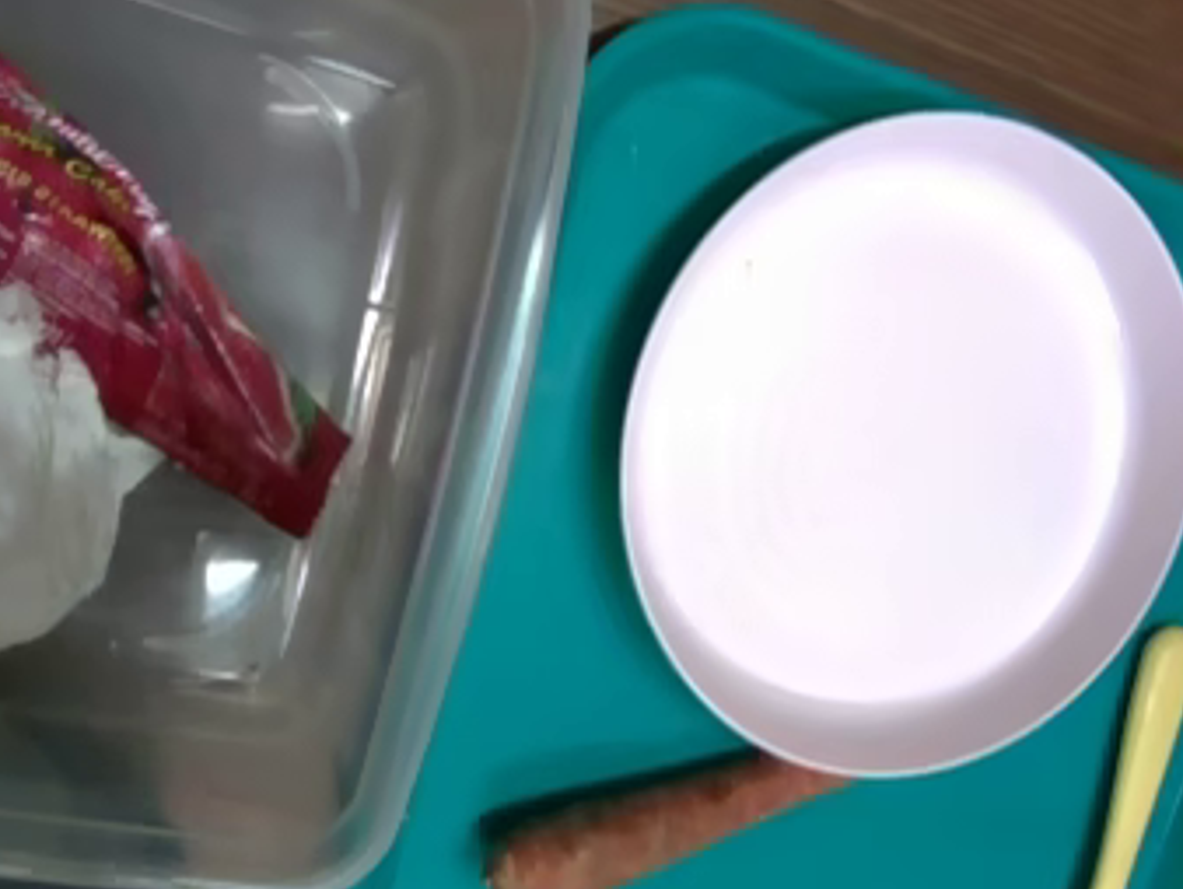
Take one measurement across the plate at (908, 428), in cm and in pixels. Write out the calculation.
Real size ≈ 19.1 cm
Edges: (911, 113), (911, 775)
Size in the image = 775 − 113 = 662 px
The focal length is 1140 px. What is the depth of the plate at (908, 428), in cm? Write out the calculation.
Distance from the camera = focal length × real size / size in the image = 1140 × 19.1 / 662 = 32.9 cm
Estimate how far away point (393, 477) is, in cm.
29.9
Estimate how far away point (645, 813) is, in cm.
32.5
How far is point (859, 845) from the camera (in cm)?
36.8
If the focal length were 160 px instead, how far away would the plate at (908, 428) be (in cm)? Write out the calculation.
Distance from the camera = focal length × real size / size in the image = 160 × 19.1 / 662 = 4.6 cm
